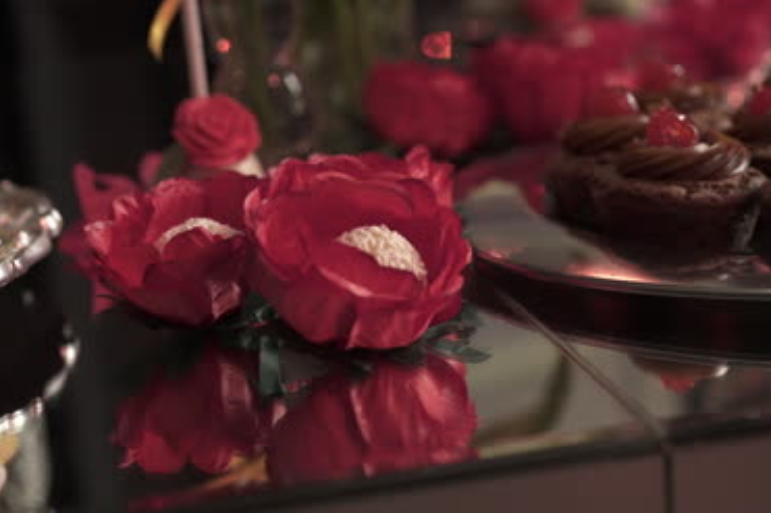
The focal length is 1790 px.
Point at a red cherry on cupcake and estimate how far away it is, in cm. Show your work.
Location: (612, 102)
Edge pixels: (587, 102), (639, 106)
Span in pixels = √((639 - 587)² + (106 - 102)²) = 52 px
True span ≈ 1.7 cm
Depth = focal length × true span / span in pixels = 1790 × 1.7 / 52 = 58.5 cm
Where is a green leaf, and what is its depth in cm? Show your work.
Location: (269, 368)
Edge pixels: (267, 335), (271, 395)
Span in pixels = √((271 - 267)² + (395 - 335)²) = 60 px
True span ≈ 1.7 cm
Depth = focal length × true span / span in pixels = 1790 × 1.7 / 60 = 50.7 cm
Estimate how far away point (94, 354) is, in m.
0.529
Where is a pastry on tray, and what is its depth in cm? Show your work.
Location: (678, 187)
Edge pixels: (595, 185), (757, 187)
Span in pixels = √((757 - 595)² + (187 - 185)²) = 162 px
True span ≈ 4.9 cm
Depth = focal length × true span / span in pixels = 1790 × 4.9 / 162 = 54.1 cm
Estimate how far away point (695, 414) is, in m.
0.450
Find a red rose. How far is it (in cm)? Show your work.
Location: (356, 252)
Edge pixels: (246, 208), (460, 295)
Span in pixels = √((460 - 246)² + (295 - 208)²) = 231 px
True span ≈ 6.3 cm
Depth = focal length × true span / span in pixels = 1790 × 6.3 / 231 = 48.8 cm
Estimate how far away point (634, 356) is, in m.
0.489
